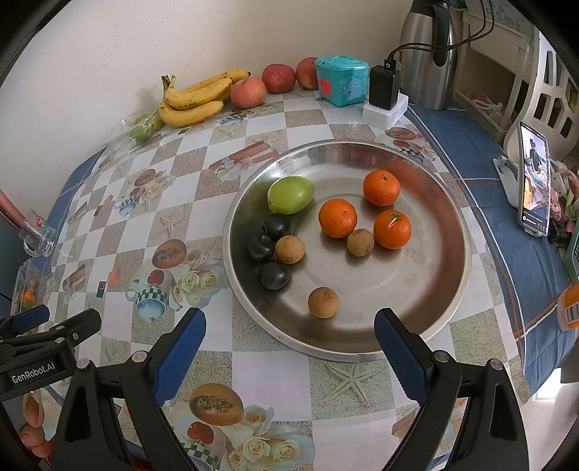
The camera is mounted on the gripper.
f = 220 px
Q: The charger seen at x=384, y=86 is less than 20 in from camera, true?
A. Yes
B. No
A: A
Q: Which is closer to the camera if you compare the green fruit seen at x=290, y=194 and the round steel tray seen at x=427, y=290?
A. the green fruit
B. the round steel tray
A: B
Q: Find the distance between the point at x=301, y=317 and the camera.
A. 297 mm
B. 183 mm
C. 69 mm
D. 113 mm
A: B
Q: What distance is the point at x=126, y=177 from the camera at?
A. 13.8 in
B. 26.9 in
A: A
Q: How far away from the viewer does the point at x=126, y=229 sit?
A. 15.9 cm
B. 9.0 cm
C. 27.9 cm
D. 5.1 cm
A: C
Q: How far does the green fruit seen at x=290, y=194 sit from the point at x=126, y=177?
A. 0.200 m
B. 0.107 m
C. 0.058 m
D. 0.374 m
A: D
